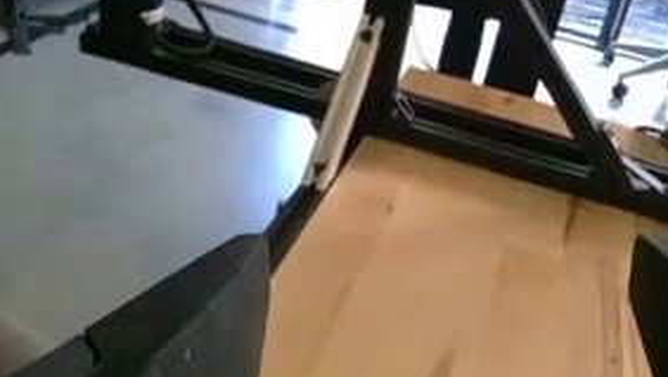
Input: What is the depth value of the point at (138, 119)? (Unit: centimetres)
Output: 241.6 centimetres.
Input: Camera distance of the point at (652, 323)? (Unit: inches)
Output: 3.9 inches.
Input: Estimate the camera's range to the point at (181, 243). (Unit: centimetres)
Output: 191.5 centimetres.
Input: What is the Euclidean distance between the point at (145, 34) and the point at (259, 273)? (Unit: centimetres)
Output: 66.9 centimetres.
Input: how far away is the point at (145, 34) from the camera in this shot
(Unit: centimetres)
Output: 73.2 centimetres.
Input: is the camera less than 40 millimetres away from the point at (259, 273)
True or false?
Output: False.
